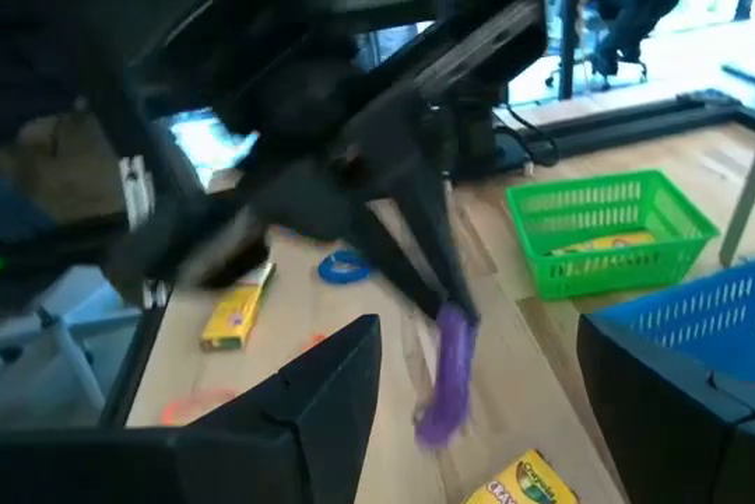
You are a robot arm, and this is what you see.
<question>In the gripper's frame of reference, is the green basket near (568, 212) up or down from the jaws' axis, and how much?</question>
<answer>66 mm down</answer>
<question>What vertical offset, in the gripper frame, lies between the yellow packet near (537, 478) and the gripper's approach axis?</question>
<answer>159 mm down</answer>
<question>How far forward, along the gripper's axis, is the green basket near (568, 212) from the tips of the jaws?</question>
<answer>341 mm</answer>
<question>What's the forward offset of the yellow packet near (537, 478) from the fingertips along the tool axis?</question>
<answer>103 mm</answer>
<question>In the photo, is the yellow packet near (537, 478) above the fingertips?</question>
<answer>no</answer>
